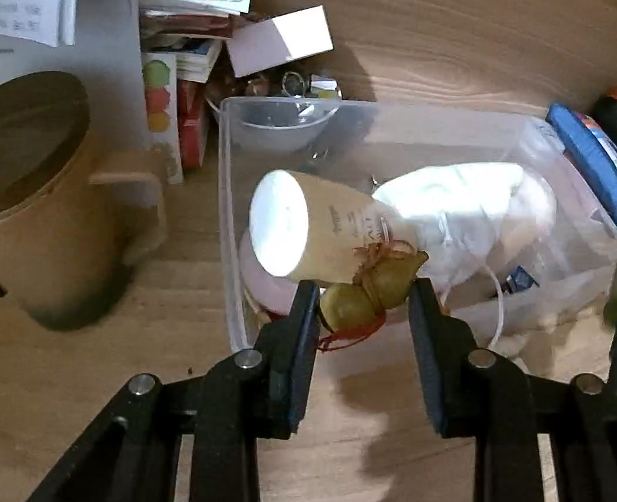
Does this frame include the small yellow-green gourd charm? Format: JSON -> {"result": true}
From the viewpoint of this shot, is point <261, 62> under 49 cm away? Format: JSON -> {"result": true}
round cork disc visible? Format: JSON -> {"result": false}
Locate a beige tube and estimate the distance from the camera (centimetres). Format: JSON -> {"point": [307, 224], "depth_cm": 12}
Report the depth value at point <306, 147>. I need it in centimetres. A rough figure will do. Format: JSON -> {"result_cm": 25}
